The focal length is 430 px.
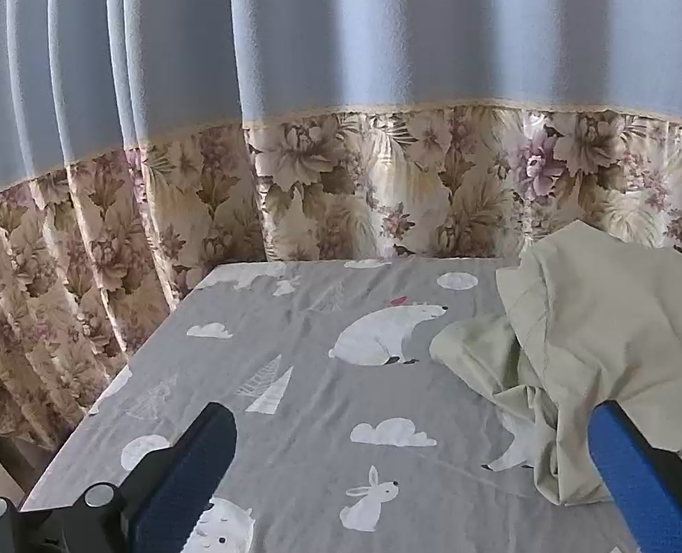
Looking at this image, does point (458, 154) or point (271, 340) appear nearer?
point (271, 340)

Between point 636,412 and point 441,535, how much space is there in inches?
7.26

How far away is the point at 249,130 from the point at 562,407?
0.604 metres

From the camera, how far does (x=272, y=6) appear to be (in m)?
0.584

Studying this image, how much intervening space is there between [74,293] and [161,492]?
3.482 feet

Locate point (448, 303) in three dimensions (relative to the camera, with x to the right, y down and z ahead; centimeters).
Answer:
(14.6, 3.7, 57.5)

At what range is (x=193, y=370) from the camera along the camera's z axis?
0.516 m

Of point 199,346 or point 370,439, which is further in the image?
point 199,346

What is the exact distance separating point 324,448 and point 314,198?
49.3 cm

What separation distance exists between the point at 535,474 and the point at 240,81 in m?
0.665

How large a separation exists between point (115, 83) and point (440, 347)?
70.2cm

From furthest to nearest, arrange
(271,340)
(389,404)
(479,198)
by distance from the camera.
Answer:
(479,198), (271,340), (389,404)

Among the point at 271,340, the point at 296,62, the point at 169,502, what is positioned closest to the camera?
the point at 169,502

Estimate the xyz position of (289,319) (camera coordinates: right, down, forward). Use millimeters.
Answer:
(-73, 59, 595)

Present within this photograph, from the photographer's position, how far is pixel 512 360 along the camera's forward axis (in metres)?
0.368

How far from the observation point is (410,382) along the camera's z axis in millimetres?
447

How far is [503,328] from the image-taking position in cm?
41.2

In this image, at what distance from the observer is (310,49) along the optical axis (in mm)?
644

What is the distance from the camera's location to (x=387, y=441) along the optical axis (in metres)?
0.379

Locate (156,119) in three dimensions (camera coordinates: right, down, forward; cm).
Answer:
(-31.5, -25.9, 64.1)

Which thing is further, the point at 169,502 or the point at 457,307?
the point at 457,307

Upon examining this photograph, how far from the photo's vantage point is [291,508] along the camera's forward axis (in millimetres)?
325

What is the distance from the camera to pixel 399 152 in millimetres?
638
